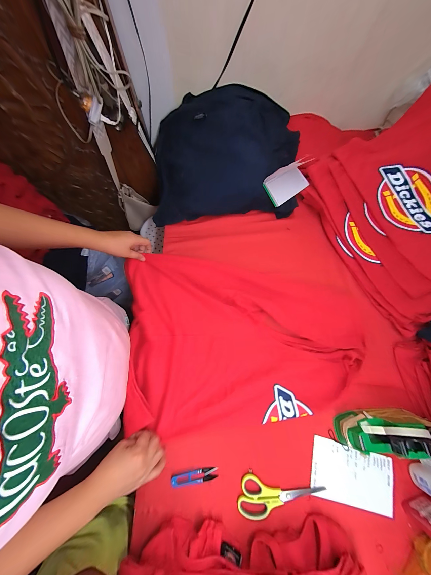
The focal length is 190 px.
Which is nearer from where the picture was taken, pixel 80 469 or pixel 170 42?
pixel 80 469

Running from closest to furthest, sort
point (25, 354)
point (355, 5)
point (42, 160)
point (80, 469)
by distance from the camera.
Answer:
1. point (25, 354)
2. point (80, 469)
3. point (355, 5)
4. point (42, 160)

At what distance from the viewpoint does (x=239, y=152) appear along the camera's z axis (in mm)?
560

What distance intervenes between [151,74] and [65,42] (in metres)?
0.363

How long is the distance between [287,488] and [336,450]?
5.37 inches

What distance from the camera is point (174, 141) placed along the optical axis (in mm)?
608

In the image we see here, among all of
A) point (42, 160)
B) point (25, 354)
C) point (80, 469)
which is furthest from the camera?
point (42, 160)

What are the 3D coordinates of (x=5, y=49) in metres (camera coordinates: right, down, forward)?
(-0.505, -0.571, 0.452)

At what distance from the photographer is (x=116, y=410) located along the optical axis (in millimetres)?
367

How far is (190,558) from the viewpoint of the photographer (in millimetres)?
359

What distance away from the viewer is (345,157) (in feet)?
1.887

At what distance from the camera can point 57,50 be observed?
17.31 inches

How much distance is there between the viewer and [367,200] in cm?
55.6

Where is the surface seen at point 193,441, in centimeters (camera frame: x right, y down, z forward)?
(-5.3, 36.4, 44.6)

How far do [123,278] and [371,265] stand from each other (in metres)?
1.084

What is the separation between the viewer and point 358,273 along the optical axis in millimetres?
543

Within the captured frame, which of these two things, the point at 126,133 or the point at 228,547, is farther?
the point at 126,133

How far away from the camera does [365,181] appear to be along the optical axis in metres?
0.554

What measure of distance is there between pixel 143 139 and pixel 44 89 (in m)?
0.262

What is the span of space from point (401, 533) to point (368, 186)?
816 mm

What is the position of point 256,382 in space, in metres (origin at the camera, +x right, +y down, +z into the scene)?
(0.100, 0.233, 0.463)

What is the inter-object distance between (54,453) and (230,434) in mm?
361

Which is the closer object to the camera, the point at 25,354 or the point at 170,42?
the point at 25,354
